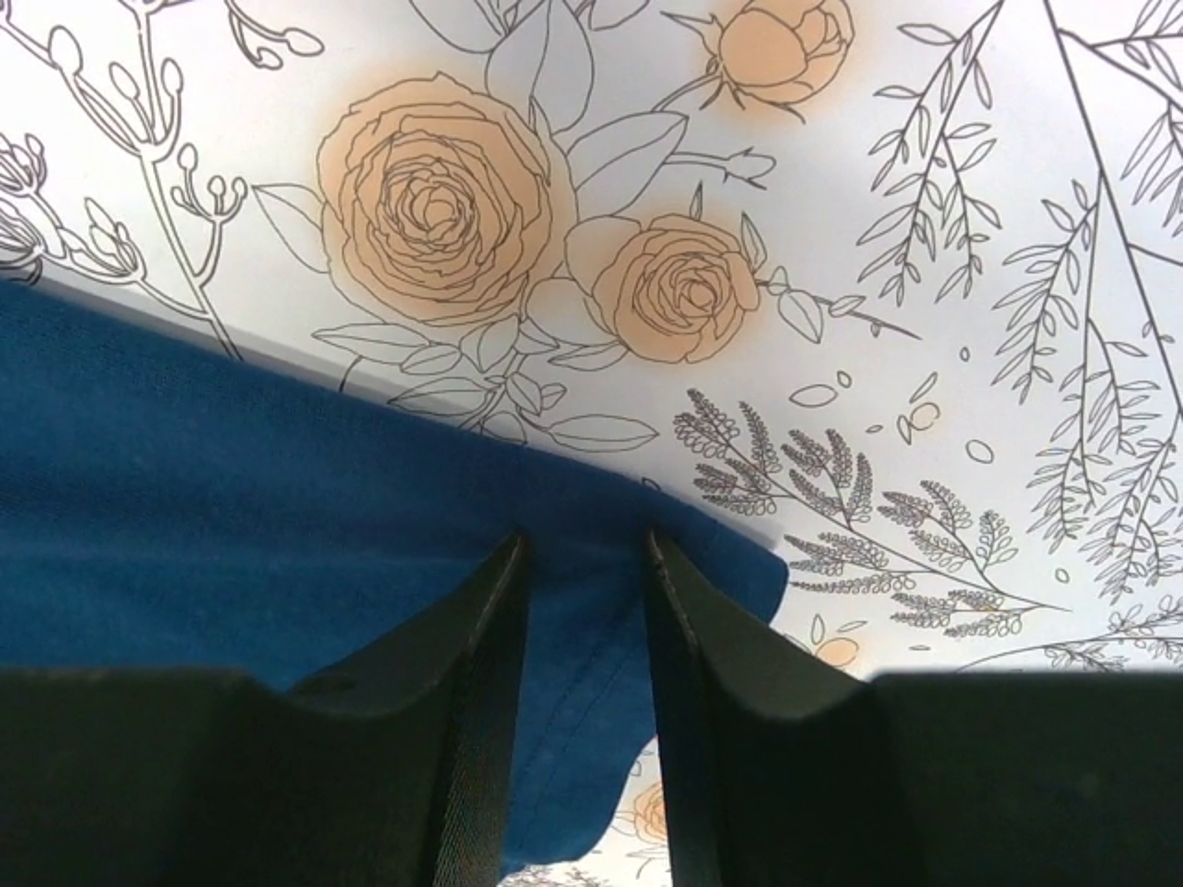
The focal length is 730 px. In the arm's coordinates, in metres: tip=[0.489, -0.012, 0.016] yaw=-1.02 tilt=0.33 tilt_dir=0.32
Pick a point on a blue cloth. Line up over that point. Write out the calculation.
Blue cloth: at (207, 509)
Spot straight below the gripper: (585, 542)
Error right in the image ≈ -0.073 m
Error up in the image ≈ 0.012 m
Image right, in the arm's axes = (cos(yaw), sin(yaw)) = (cos(-1.02), sin(-1.02)) = (0.523, -0.852)
Image up, in the arm's axes = (-sin(yaw), cos(yaw)) = (0.852, 0.523)
Move = error right × image right + error up × image up = -0.073 × (0.523, -0.852) + 0.012 × (0.852, 0.523) = (-0.028, 0.068) m
Goal = tip + move = (0.489, -0.012) + (-0.028, 0.068) = (0.461, 0.056) m
Length of the move = √((-0.028)² + 0.068²) = 0.074 m
Lined up to begin with (within 0.02 m)? 0.074 ≥ 0.02, so no
